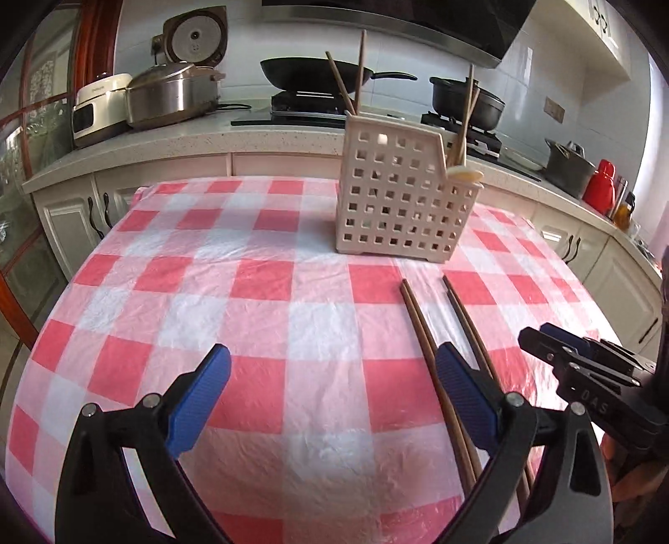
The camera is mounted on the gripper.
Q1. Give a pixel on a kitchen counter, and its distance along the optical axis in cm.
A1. (167, 138), 36cm

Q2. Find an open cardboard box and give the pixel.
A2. I can't see the open cardboard box here.

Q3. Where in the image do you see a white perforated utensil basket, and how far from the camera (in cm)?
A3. (402, 197), 24cm

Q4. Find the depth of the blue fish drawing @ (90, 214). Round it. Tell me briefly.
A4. This image doesn't seem to have a blue fish drawing in it.

